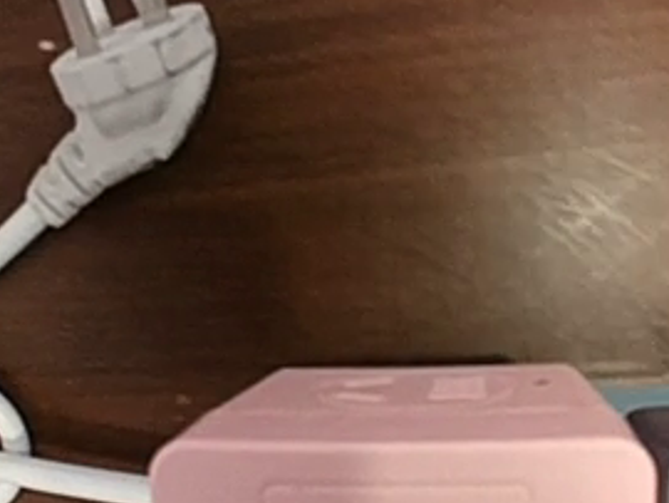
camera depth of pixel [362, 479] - 9 centimeters
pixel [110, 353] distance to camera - 19 centimeters
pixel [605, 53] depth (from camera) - 18 centimeters
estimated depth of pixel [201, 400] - 19 centimeters
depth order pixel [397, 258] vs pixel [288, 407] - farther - pixel [397, 258]
